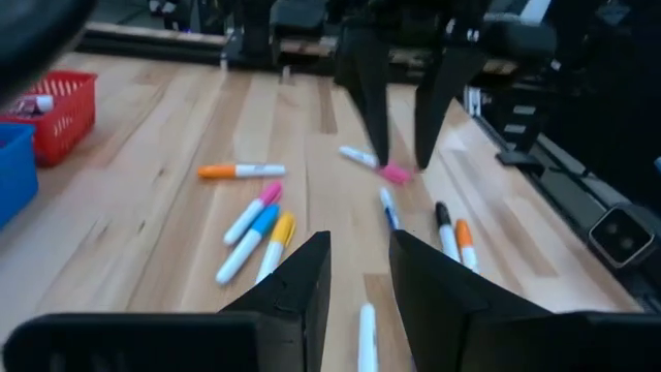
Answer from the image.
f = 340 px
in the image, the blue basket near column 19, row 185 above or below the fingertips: above
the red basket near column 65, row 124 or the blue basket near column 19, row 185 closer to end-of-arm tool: the blue basket
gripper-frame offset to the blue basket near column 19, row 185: left 0.26 m, down 0.03 m and forward 0.15 m
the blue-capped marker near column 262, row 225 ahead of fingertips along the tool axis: 0.15 m
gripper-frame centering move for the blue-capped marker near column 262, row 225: left 0.07 m and down 0.07 m
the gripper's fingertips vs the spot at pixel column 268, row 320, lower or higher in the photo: higher
